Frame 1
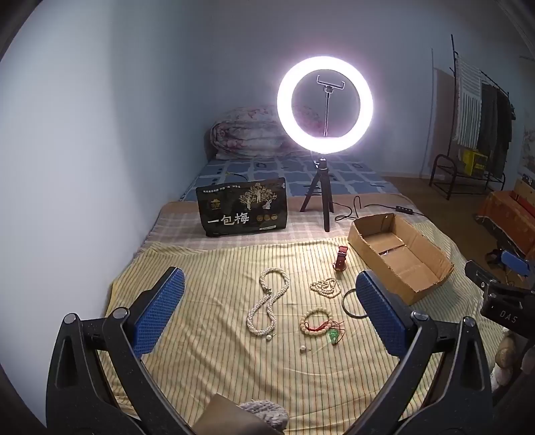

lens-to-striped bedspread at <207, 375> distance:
23.7 cm.
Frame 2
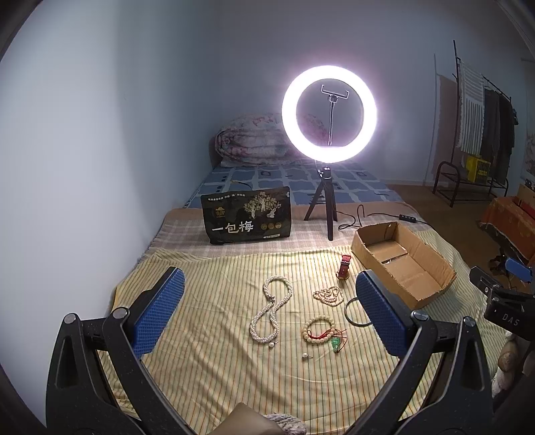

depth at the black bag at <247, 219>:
55.0 cm.
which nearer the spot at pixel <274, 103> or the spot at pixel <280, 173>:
The spot at pixel <280, 173>.
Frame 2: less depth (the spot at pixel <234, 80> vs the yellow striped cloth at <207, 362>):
The yellow striped cloth at <207, 362>.
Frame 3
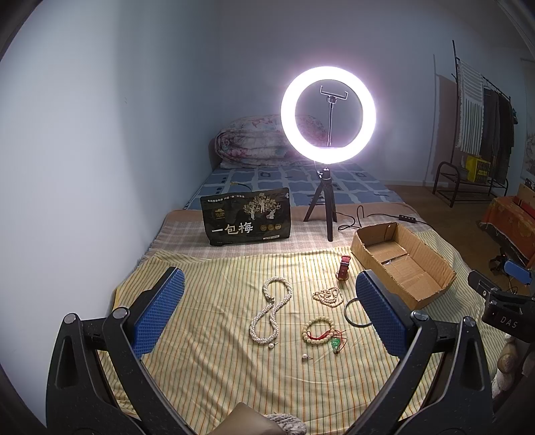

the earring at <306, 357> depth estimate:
27.3 cm.
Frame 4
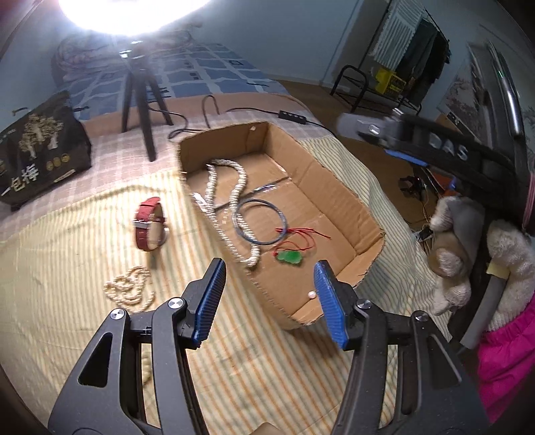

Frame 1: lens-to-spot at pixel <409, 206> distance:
66.4 cm.
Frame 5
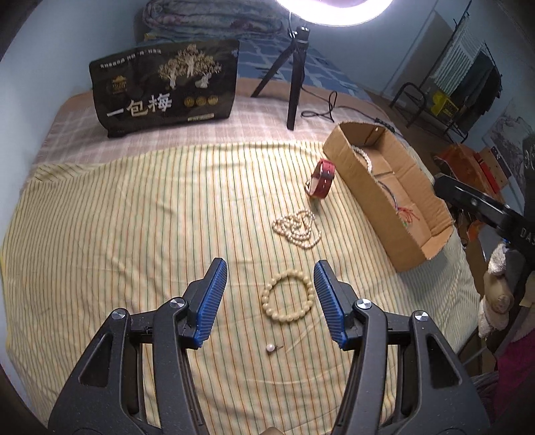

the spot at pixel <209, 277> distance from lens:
9.6 cm.
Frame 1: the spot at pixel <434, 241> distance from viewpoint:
47.4 cm.
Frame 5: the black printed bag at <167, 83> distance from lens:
24.3 cm.
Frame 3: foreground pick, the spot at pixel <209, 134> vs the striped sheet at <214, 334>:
The striped sheet at <214, 334>.
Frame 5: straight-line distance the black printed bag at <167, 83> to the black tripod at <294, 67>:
22.0 cm.
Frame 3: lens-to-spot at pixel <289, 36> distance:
122.8 cm.
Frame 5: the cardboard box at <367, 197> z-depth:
28.0 cm.
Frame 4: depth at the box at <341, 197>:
27.4 cm.
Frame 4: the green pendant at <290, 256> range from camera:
24.2 cm.
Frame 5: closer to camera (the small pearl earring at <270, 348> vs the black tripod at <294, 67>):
The small pearl earring.
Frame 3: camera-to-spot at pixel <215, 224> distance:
53.8 cm.
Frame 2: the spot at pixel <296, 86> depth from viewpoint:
41.3 cm.
